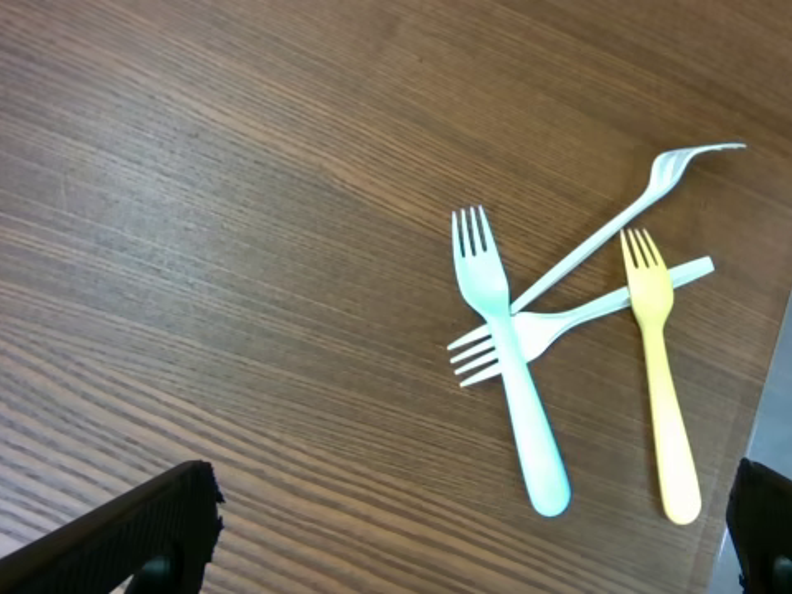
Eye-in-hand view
- left shift needed to align gripper with the yellow fork @ <645, 266>? Reply YES or NO.
- NO
- aim check on the white fork @ <477, 261>, tolerance 1 cm
Reply YES or NO.
- NO
- How much more forward travel do the fingers need to be level with the white fork @ <477, 261>?
- 18.1 cm
- Would the hand remain short of the yellow fork @ <645, 266> following a 30 cm forward move along its axis? Reply YES or NO.
- NO
